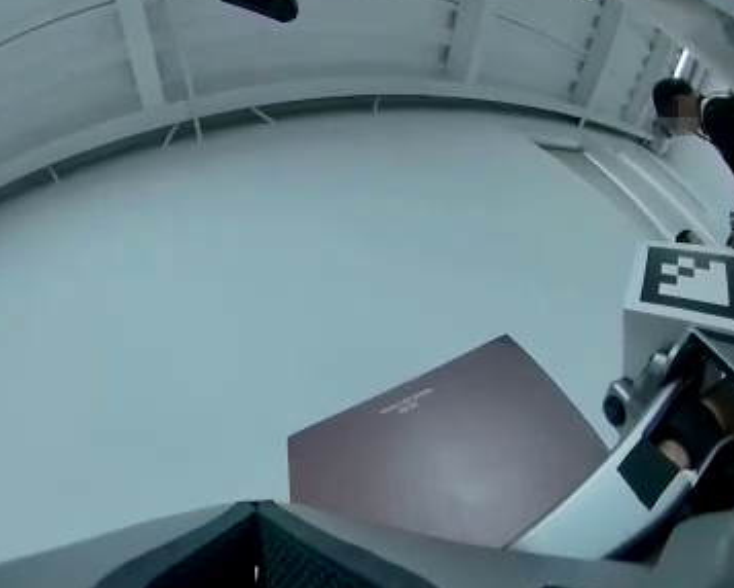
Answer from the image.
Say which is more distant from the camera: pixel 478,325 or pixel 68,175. That would be pixel 68,175.
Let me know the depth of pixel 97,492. About 37.5 cm from the camera.
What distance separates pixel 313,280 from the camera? Approximately 87.7 cm.
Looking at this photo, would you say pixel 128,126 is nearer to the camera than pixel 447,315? No
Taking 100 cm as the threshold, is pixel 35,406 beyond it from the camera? No
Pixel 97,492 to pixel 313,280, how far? Estimated: 75.9 cm.
